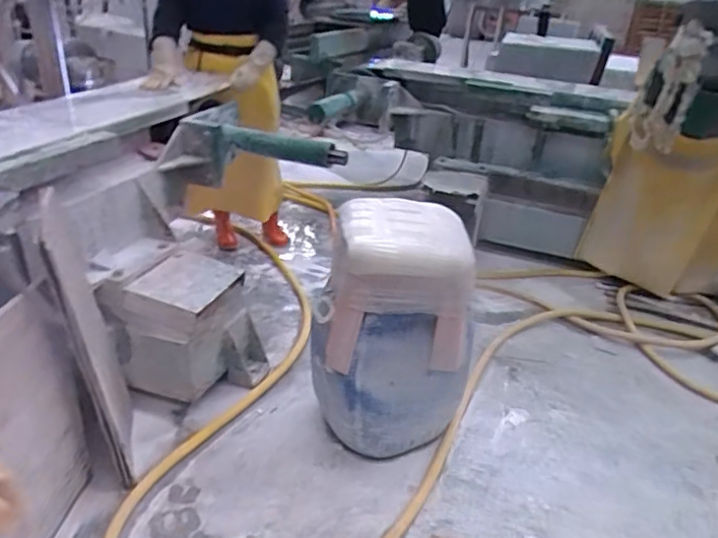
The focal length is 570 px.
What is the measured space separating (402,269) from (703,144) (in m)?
1.480

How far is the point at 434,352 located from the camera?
56.88 inches

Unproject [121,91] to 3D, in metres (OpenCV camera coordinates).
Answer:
(-0.776, -0.581, 1.922)

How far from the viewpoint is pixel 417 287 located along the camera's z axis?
52.55 inches

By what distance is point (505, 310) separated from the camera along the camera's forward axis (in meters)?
2.371

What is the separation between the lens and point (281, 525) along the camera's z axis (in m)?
1.407

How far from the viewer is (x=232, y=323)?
179.5 cm

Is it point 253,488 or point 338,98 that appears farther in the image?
point 338,98

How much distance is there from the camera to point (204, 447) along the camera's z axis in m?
1.607

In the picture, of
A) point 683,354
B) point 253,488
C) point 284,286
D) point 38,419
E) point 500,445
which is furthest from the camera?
point 284,286

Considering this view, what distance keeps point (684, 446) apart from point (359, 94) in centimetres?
188.9

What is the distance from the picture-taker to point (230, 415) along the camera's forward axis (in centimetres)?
172.4

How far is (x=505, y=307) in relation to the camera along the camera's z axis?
7.866ft

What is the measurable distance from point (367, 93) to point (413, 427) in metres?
1.593

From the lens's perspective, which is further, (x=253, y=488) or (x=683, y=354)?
(x=683, y=354)

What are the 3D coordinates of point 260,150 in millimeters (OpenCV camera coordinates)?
(-341, -413, 2016)

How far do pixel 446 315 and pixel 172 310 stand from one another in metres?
0.737

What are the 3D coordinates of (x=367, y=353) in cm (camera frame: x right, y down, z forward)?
(2.1, 20.6, 138.5)

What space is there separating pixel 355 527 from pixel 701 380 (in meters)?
1.372

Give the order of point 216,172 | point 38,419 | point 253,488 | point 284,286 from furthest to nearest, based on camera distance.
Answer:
point 284,286
point 216,172
point 253,488
point 38,419

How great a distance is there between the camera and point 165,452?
159.7cm

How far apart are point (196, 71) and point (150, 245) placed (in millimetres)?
736

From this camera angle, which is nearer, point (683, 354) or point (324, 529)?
point (324, 529)
